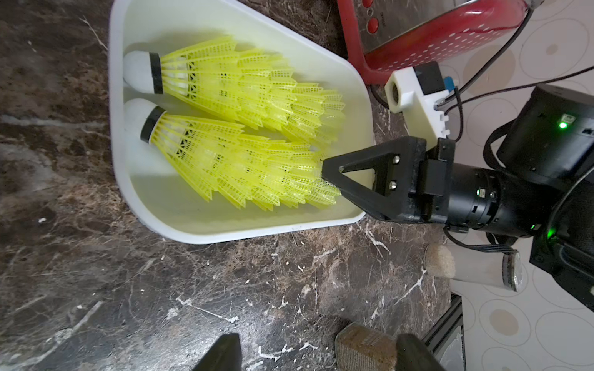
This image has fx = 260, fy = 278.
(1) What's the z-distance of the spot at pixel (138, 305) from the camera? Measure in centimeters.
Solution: 20.1 cm
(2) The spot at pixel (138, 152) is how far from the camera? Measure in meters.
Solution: 0.207 m
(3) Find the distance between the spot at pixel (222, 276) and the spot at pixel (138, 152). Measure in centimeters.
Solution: 12.0 cm
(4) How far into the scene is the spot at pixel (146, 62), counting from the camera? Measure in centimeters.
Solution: 19.4 cm
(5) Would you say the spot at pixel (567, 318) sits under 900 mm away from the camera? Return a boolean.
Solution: true
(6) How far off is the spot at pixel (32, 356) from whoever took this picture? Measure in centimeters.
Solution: 16.6 cm
